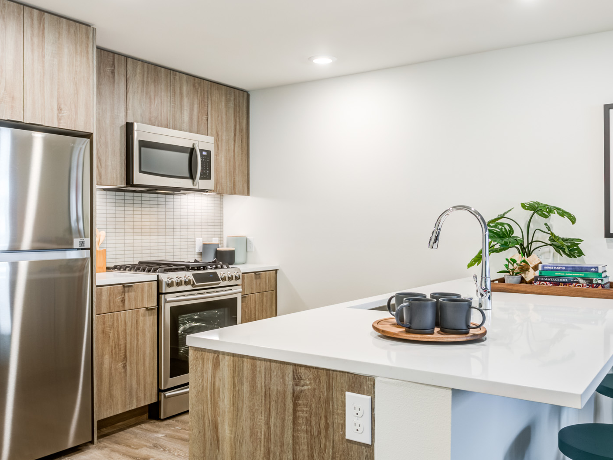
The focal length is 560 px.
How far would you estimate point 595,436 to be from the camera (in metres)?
1.66

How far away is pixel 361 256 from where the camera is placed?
13.4 ft

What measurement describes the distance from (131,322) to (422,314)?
7.43ft

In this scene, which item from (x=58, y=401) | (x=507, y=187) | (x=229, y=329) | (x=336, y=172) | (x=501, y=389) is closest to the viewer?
(x=501, y=389)

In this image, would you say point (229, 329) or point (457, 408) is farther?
point (229, 329)

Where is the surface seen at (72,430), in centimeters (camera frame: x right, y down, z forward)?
(-123, 105, 293)

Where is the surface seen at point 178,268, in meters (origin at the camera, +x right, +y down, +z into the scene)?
(-0.85, 0.25, 3.72)

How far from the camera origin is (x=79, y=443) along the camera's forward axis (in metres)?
2.97

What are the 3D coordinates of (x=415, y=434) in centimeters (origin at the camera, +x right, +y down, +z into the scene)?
(24, 44, 122)

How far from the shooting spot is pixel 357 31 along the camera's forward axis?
318cm

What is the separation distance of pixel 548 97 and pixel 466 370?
105 inches

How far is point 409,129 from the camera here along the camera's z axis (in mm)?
3868

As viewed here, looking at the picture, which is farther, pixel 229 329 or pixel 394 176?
pixel 394 176

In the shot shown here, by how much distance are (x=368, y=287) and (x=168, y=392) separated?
1.55m

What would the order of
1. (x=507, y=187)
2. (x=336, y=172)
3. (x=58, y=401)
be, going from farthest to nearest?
(x=336, y=172) → (x=507, y=187) → (x=58, y=401)

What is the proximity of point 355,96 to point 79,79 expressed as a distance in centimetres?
194

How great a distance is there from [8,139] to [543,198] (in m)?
2.93

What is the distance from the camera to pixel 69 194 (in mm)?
2883

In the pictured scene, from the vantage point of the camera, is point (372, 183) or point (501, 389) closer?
point (501, 389)

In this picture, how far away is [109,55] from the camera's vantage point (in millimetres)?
3515

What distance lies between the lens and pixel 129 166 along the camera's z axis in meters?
3.61

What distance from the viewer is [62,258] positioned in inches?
112

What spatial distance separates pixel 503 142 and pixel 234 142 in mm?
2070
